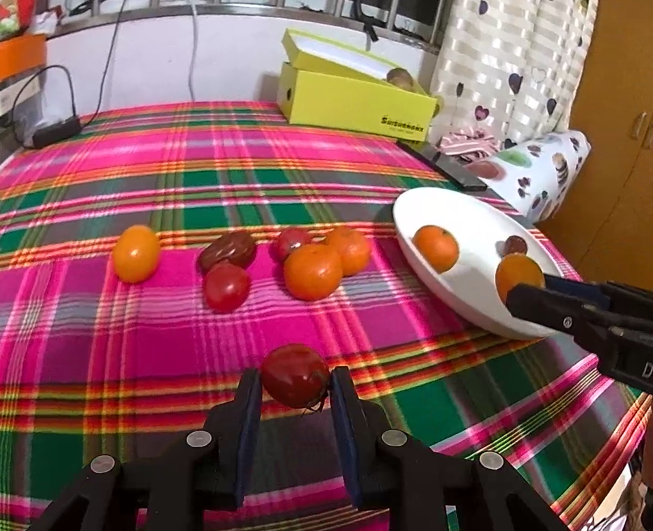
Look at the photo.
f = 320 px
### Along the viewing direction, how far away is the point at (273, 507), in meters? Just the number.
0.110

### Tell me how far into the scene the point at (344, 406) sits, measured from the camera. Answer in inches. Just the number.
3.7

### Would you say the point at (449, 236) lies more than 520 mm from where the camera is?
No.

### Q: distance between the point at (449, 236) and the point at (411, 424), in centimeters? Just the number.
14.9

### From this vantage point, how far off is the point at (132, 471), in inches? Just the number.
2.3

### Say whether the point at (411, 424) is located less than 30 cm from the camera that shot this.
Yes.

